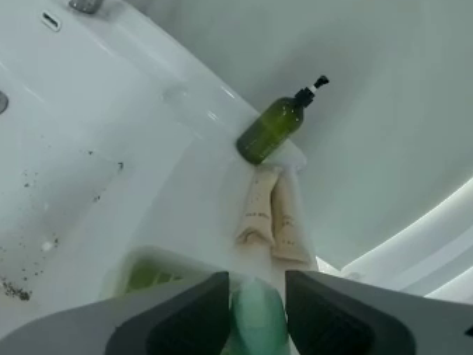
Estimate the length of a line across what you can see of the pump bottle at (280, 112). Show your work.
Real size ≈ 5.9 cm
Edge pixels: (271, 103), (297, 129)
Size in the image = √((297 − 271)² + (129 − 103)²) = 37 px
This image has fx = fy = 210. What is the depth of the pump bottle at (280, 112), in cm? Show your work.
Depth = focal length × real size / size in the image = 210 × 5.9 / 37 = 33.5 cm
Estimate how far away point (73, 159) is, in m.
0.23
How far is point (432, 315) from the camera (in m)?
0.04
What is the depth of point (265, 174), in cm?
33.7
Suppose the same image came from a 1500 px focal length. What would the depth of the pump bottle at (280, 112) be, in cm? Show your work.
Depth = focal length × real size / size in the image = 1500 × 5.9 / 37 = 239.2 cm
